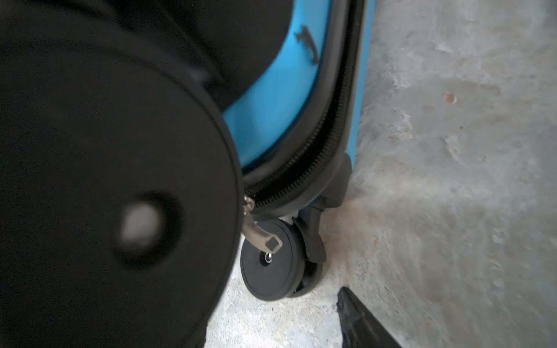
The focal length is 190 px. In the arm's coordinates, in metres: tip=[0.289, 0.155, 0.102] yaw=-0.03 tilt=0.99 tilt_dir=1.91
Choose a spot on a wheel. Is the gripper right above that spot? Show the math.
Wheel: pixel (314, 268)
Where the gripper would land: (313, 291)
Gap right in the image ≈ 0.007 m
Gap up in the image ≈ 0.015 m
Image right, in the arm's axes = (cos(yaw), sin(yaw)) = (cos(-0.03), sin(-0.03)) = (1.000, -0.030)
Image up, in the arm's axes = (-sin(yaw), cos(yaw)) = (0.030, 1.000)
Move = gap right × image right + gap up × image up = 0.007 × (1.000, -0.030) + 0.015 × (0.030, 1.000) = (0.007, 0.015) m
Target = tip + move = (0.289, 0.155) + (0.007, 0.015) = (0.296, 0.170) m
Length of the move = √(0.007² + 0.015²) = 0.017 m
Lined up (within 0.02 m)? 0.017 < 0.02, so yes
